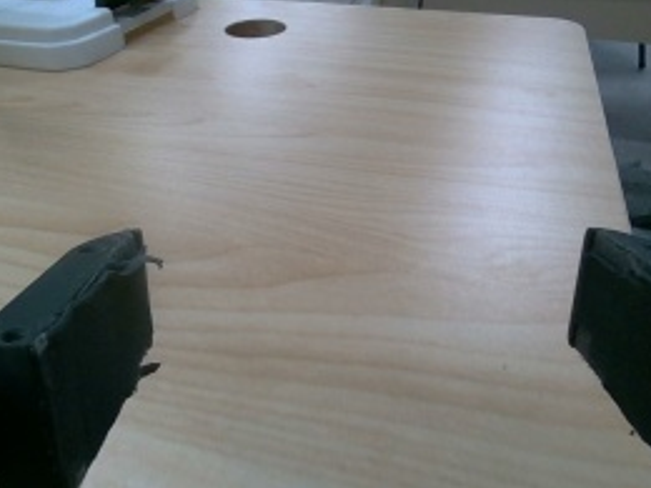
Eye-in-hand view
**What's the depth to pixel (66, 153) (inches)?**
10.7 in

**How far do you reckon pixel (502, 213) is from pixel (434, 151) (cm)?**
5.8 cm

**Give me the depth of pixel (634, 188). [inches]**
54.0 in

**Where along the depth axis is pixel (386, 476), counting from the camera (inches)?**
5.4 in

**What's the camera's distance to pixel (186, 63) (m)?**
0.371 m

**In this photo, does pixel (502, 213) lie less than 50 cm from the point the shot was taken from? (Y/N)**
Y

